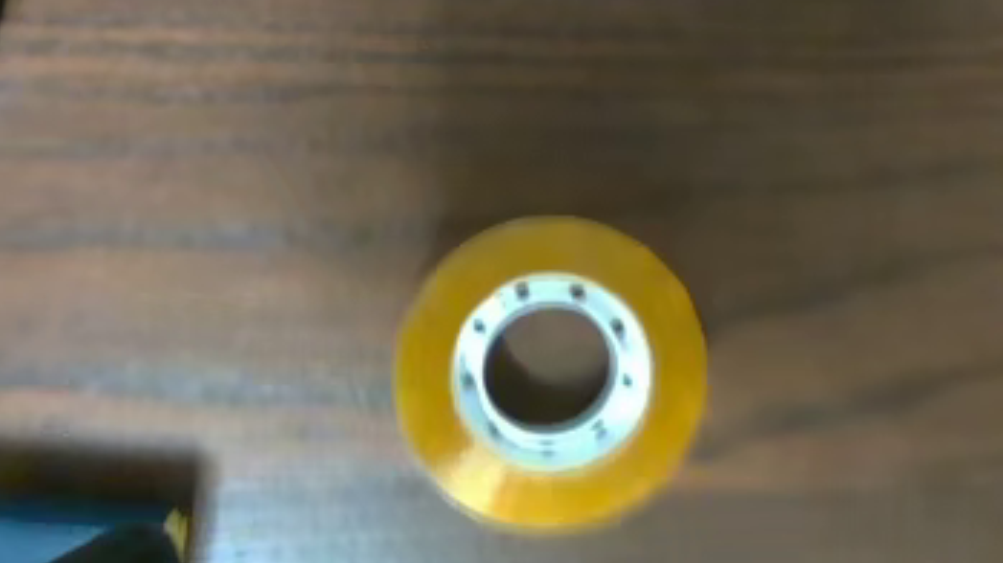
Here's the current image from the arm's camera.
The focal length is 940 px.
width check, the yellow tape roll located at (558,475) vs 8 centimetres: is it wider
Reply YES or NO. NO.
